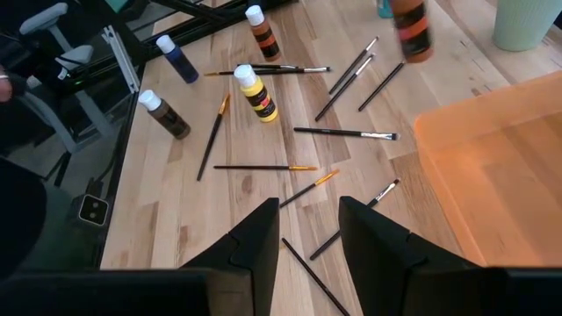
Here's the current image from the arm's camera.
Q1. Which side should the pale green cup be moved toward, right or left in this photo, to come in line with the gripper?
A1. left

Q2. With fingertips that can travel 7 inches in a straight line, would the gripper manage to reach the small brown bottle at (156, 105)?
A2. no

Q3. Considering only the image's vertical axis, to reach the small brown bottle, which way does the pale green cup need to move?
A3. down

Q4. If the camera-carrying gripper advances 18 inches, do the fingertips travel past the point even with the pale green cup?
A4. yes

